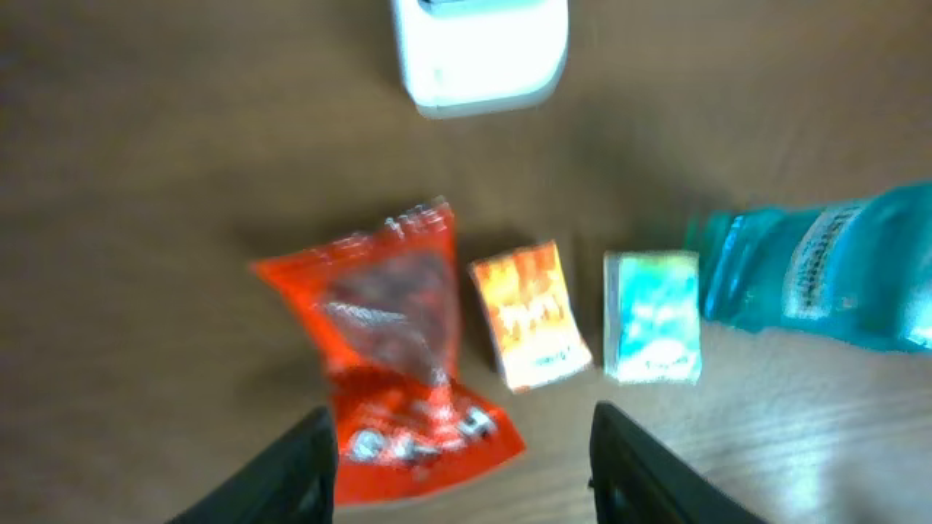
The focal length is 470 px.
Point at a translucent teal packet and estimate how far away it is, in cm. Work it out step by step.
Pixel: (651, 278)
Opposite edges: (652, 253), (652, 382)
Size in pixels = 382 − 253 = 129 px
Actual size ≈ 7.3 cm
Distance = focal length × actual size / size in pixels = 470 × 7.3 / 129 = 26.6 cm
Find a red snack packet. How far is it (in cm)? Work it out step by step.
Pixel: (367, 286)
Opposite edges: (352, 236), (439, 489)
Size in pixels = √((439 − 352)² + (489 − 236)²) = 268 px
Actual size ≈ 14.0 cm
Distance = focal length × actual size / size in pixels = 470 × 14.0 / 268 = 24.6 cm
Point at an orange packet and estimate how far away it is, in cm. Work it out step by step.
Pixel: (519, 281)
Opposite edges: (512, 252), (550, 380)
Size in pixels = √((550 − 512)² + (380 − 252)²) = 134 px
Actual size ≈ 7.4 cm
Distance = focal length × actual size / size in pixels = 470 × 7.4 / 134 = 26.0 cm
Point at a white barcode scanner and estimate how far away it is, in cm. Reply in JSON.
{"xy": [481, 45], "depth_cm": 24.1}
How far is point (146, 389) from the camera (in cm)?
27.1
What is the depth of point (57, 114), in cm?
27.2
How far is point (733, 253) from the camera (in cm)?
28.5
